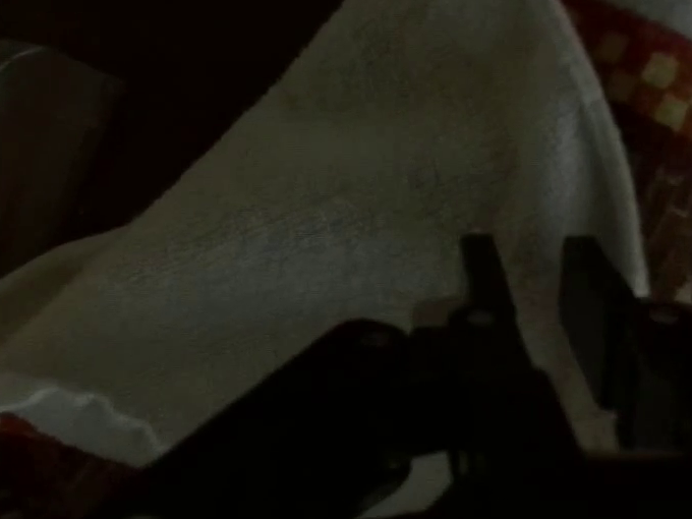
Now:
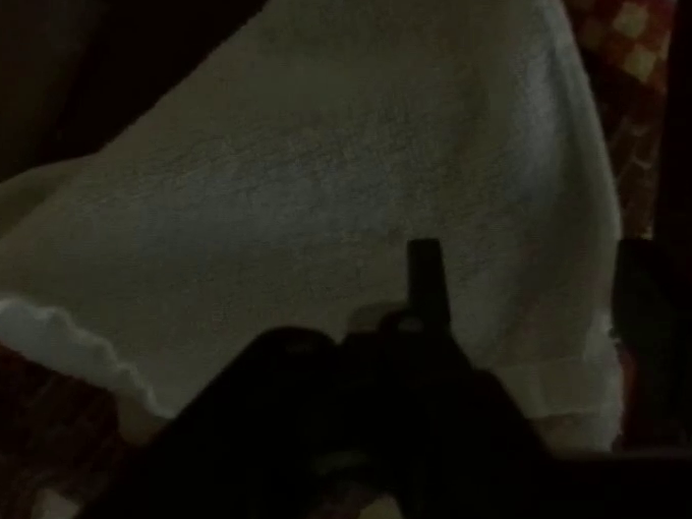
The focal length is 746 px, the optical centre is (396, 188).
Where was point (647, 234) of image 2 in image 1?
[688, 283]
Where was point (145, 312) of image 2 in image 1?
[182, 391]
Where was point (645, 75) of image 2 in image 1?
[678, 124]
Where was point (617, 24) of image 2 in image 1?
[646, 76]
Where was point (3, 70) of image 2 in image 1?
[25, 152]
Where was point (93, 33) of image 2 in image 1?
[112, 109]
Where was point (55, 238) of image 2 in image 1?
[87, 321]
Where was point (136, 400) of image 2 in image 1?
hidden
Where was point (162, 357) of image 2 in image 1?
hidden
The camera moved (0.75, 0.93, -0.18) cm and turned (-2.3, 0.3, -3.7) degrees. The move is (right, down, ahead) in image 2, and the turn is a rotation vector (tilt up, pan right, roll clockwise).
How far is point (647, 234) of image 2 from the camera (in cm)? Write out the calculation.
In image 1: (688, 283)
Lens distortion: small
Without the rotation = (688, 283) rotated by (2.3, -0.3, 3.7) degrees = (676, 271)
Shift in y = 271 - 234 = 37 px
Pixels from centre = 271 - 188 = 83 px
Depth = (focal length × move down - pixels from centre × move ahead) / shift = (746 × 0.93 - 83 × (-0.18)) / 37 = (693.78 - (-14.94)) / 37 = 708.72 / 37 = 19.2 cm
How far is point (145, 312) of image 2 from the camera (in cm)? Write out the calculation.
In image 1: (182, 391)
Lens distortion: small
Without the rotation = (182, 391) rotated by (2.3, -0.3, 3.7) degrees = (168, 345)
Shift in y = 345 - 312 = 33 px
Pixels from centre = 345 - 188 = 157 px
Depth = (focal length × move down - pixels from centre × move ahead) / shift = (746 × 0.93 - 157 × (-0.18)) / 33 = (693.78 - (-28.26)) / 33 = 722.04 / 33 = 21.9 cm
